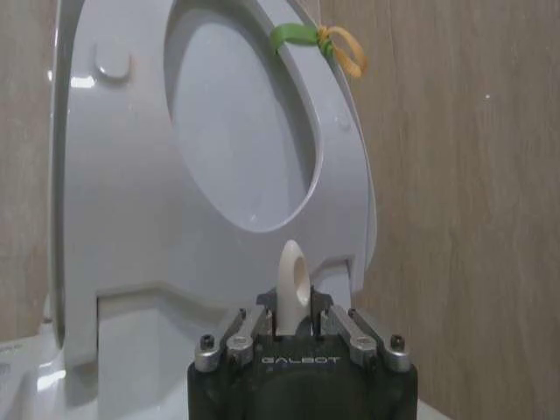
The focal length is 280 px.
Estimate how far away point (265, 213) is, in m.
0.388
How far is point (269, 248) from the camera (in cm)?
33.1
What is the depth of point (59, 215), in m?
0.234
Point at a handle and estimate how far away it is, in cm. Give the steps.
Pixel: (293, 295)
Endpoints: (276, 287), (311, 287)
Span in pixels = 311 - 276 = 35 px
True span ≈ 2.4 cm
Distance from the camera = focal length × true span / span in pixels = 280 × 2.4 / 35 = 19.2 cm
